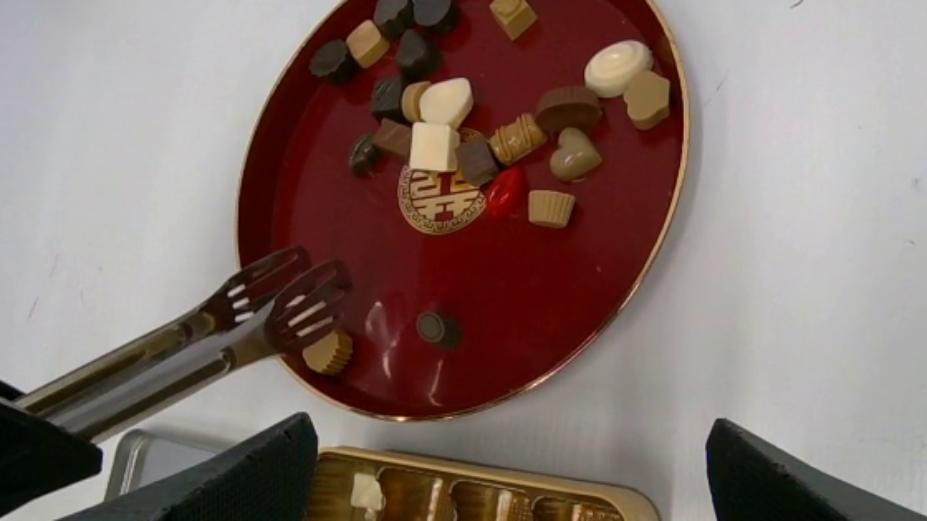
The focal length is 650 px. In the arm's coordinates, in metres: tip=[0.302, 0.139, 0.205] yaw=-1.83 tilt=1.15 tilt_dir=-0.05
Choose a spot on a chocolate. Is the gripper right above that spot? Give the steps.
Chocolate: pixel (436, 4)
Spot straight below the gripper: (675, 471)
Offset right in the image ≈ -0.132 m
Offset up in the image ≈ 0.294 m
Image right, in the arm's axes = (cos(yaw), sin(yaw)) = (cos(-1.83), sin(-1.83)) = (-0.256, -0.967)
Image up, in the arm's axes = (-sin(yaw), cos(yaw)) = (0.967, -0.256)
Move = offset right · image right + offset up · image up = -0.132 · (-0.256, -0.967) + 0.294 · (0.967, -0.256) = (0.318, 0.052) m
Target = tip + move = (0.302, 0.139) + (0.318, 0.052) = (0.620, 0.191) m
Distance to move = √(0.318² + 0.052²) = 0.322 m
Lined up (within 0.02 m)? 0.322 ≥ 0.02, so no
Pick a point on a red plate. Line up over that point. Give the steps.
Red plate: pixel (530, 293)
Spot straight below the gripper: (675, 471)
Offset right in the image ≈ -0.075 m
Offset up in the image ≈ 0.099 m
Image right, in the arm's axes = (cos(yaw), sin(yaw)) = (cos(-1.83), sin(-1.83)) = (-0.256, -0.967)
Image up, in the arm's axes = (-sin(yaw), cos(yaw)) = (0.967, -0.256)
Move = offset right · image right + offset up · image up = -0.075 · (-0.256, -0.967) + 0.099 · (0.967, -0.256) = (0.115, 0.047) m
Target = tip + move = (0.302, 0.139) + (0.115, 0.047) = (0.417, 0.186) m
Distance to move = √(0.115² + 0.047²) = 0.124 m
Lined up to begin with (within 0.02 m)? 0.124 ≥ 0.02, so no
